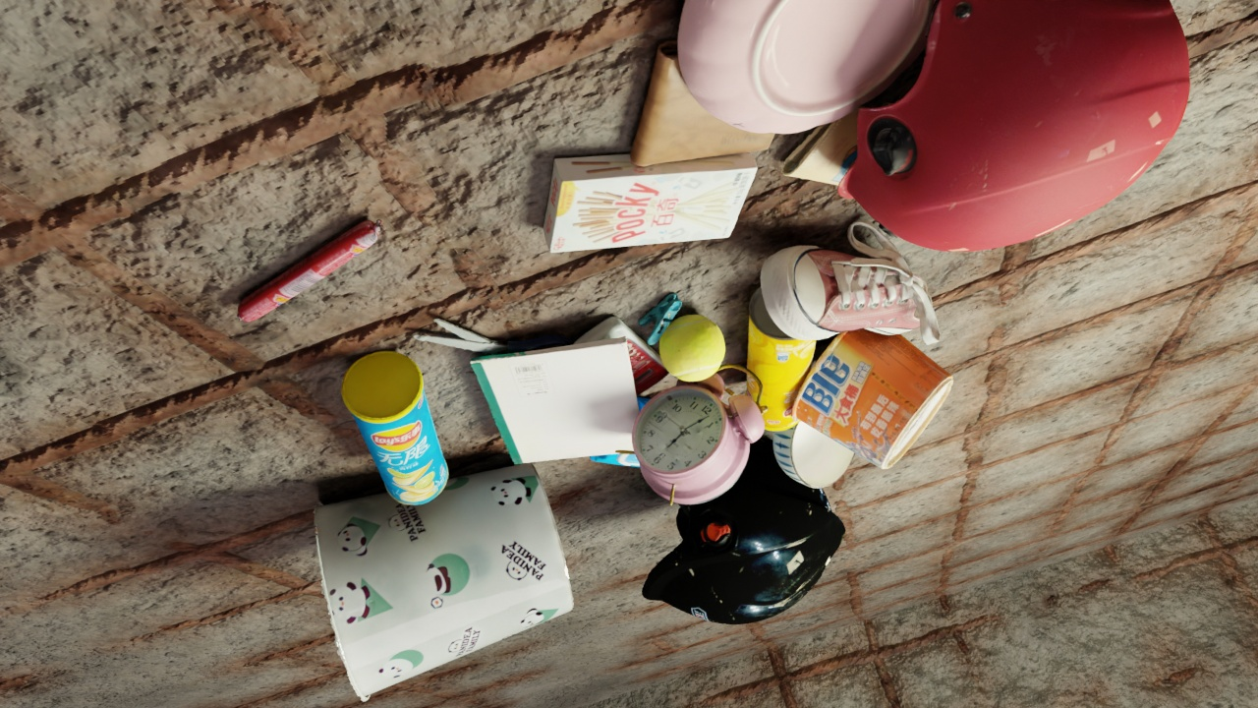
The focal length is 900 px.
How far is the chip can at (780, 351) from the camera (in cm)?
95.1
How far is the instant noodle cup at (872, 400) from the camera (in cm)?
96.0
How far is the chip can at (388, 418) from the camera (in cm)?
88.9
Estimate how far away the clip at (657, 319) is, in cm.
86.4
